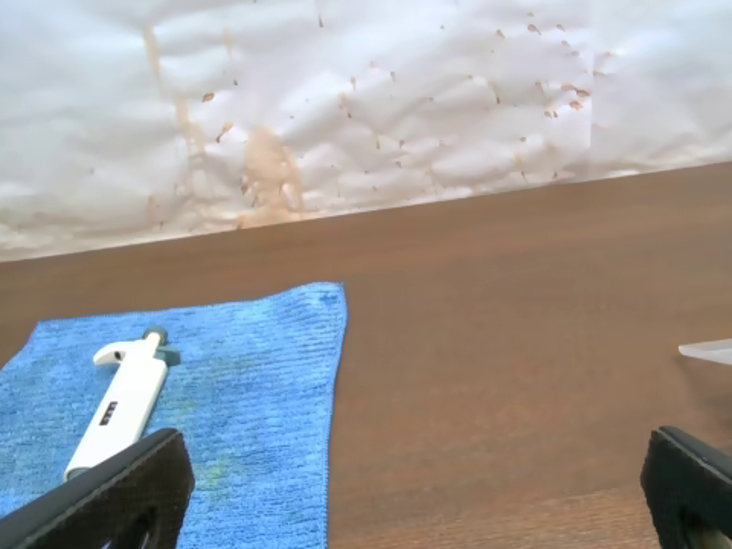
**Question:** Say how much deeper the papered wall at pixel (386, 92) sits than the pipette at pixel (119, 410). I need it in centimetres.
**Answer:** 21.0 centimeters.

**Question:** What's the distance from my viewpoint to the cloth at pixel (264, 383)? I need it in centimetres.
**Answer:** 37.1 centimeters.

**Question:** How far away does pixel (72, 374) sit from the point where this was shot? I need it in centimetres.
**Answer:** 41.6 centimeters.

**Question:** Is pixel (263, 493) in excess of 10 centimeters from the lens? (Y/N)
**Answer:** Y.

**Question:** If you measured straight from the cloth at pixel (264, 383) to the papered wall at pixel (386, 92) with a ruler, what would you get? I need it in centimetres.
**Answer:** 35.2 centimeters.

